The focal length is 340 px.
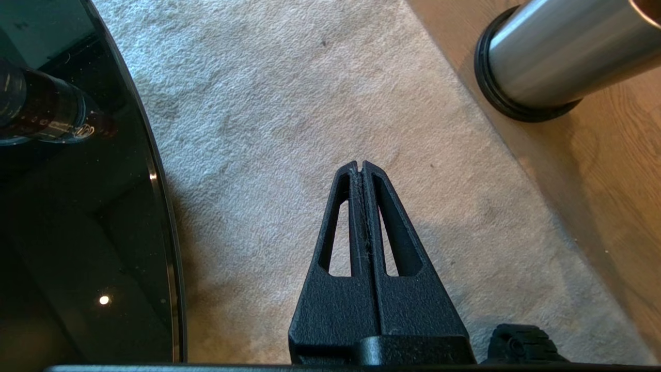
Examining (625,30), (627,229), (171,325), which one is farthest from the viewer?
(627,229)

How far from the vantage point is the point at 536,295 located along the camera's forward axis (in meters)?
0.65

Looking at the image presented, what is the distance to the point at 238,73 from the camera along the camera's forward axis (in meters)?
0.65

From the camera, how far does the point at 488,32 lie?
0.65m

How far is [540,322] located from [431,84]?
1.647 ft

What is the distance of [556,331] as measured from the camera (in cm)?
64.3

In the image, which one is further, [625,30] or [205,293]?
[205,293]

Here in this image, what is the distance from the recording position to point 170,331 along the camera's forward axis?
0.670 ft

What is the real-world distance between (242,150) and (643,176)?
788mm

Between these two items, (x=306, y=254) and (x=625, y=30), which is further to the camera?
(x=306, y=254)

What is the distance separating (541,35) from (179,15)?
0.64 m

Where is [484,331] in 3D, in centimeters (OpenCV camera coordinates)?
(29.2, 26.2, 64.4)

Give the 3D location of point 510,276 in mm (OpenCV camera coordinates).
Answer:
(345, 158, 648)

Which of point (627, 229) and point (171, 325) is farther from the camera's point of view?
point (627, 229)

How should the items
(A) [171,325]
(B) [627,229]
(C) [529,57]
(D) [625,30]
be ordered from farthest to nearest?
(B) [627,229], (C) [529,57], (D) [625,30], (A) [171,325]

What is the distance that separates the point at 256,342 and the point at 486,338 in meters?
0.44

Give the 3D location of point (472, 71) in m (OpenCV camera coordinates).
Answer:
(0.279, -0.244, 0.665)

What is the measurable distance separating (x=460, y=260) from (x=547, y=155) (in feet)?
0.89

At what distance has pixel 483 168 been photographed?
2.151ft

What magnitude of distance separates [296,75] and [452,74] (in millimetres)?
305

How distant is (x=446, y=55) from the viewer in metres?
0.67

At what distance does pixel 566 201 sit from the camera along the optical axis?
65.8cm

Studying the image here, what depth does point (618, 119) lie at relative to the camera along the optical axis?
66.6 centimetres
